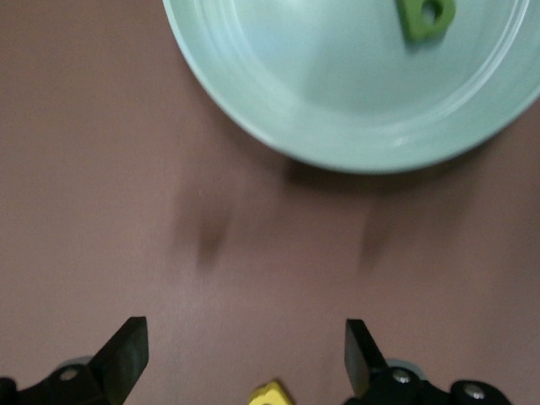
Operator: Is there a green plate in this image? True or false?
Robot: True.
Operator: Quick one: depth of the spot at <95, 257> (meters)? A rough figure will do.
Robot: 0.20 m.
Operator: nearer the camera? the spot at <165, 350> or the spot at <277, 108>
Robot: The spot at <277, 108>.
